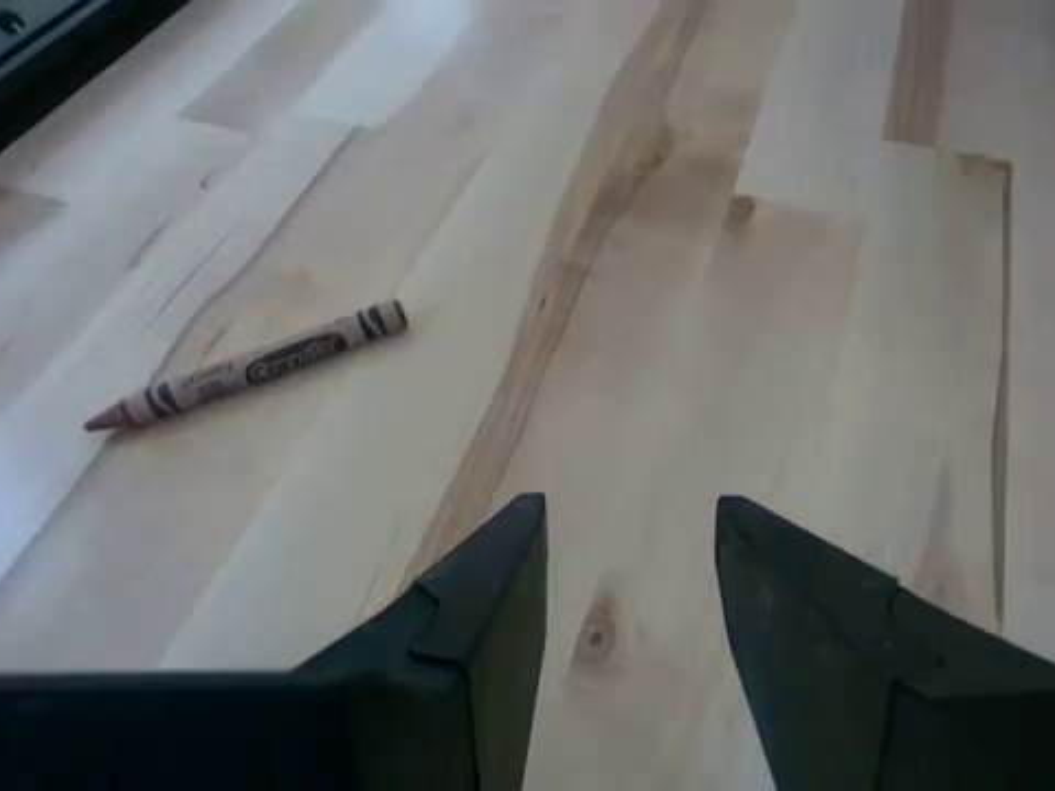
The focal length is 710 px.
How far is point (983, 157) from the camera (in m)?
0.244
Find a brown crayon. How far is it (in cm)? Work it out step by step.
Location: (179, 394)
Opposite edges: (84, 428), (405, 314)
Span in the image = sqrt((405 - 84)^2 + (428 - 314)^2) = 341 px
Actual span ≈ 9.3 cm
Depth = focal length * actual span / span in the image = 710 * 9.3 / 341 = 19.4 cm
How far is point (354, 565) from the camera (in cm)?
17.1
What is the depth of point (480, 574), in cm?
7.7
